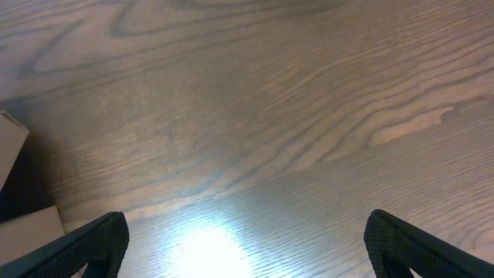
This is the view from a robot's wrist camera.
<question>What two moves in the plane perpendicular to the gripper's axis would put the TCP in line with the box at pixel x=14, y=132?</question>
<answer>left: 29.7 cm and down: 5.4 cm</answer>
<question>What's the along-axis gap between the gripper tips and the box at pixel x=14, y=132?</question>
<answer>approximately 21.8 cm</answer>
